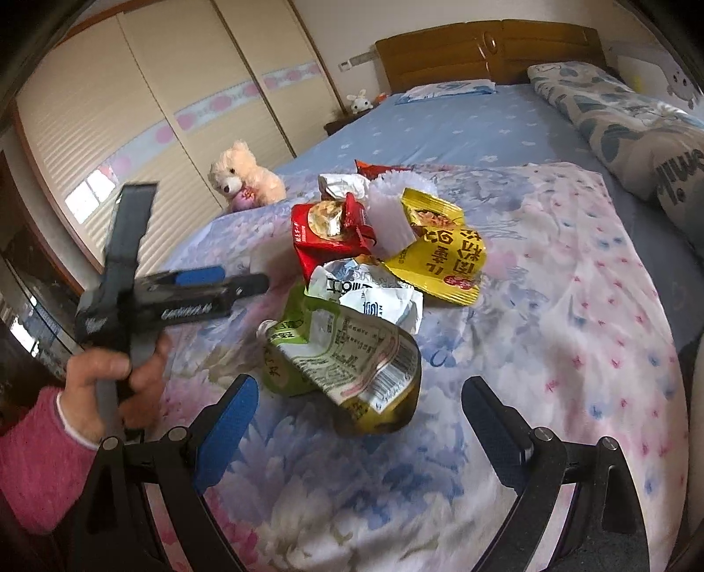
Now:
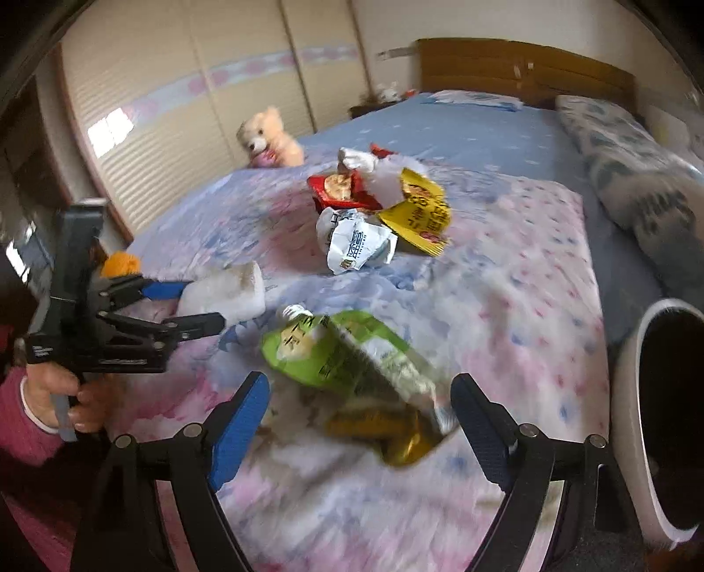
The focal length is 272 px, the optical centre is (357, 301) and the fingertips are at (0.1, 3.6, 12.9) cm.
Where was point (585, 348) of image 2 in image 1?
[665, 393]
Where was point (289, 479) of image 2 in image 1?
out of view
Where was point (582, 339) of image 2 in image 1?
[662, 382]
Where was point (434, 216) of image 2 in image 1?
[463, 255]
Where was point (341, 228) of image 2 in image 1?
[347, 301]
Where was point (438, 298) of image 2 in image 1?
[490, 370]
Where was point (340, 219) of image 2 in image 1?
[341, 288]
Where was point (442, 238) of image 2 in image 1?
[476, 280]
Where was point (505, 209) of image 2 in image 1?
[535, 214]
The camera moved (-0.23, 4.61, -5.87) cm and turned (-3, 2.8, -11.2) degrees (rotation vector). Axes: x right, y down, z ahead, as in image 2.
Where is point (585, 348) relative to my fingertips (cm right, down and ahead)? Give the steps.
Match in image 1: (665, 393)
Lens distortion: too large to triangulate
Estimated depth: about 13.5 cm
Right of the camera: about 15.6 cm
Down from the camera: about 3.2 cm
Offset = (right, down, depth) - fingertips = (15.6, 3.2, 13.5) - (0.1, 3.6, 12.9) = (15.5, -0.4, 0.6) cm
If I closed now, would that point be between the fingertips? no
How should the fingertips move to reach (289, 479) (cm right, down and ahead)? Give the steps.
Match in image 1: out of view, so can't triangulate
Estimated depth: about 12.2 cm
Right of the camera: about -3.7 cm
Down from the camera: about 9.7 cm
Offset = (right, down, depth) - fingertips = (-3.7, 9.7, 12.2) - (0.1, 3.6, 12.9) = (-3.8, 6.1, -0.7) cm
If I closed now, would that point be between the fingertips? no
